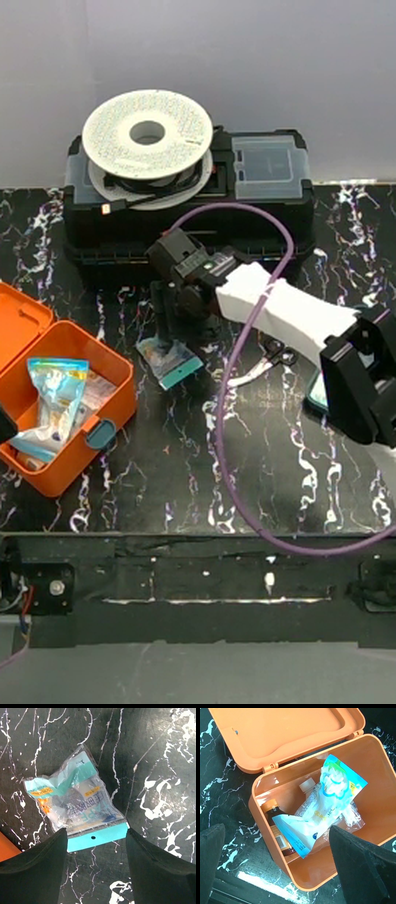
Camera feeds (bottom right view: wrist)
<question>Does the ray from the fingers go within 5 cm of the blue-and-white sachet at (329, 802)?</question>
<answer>No</answer>
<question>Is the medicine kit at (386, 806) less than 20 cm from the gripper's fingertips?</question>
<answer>No</answer>
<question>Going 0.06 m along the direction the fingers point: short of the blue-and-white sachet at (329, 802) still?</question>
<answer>Yes</answer>
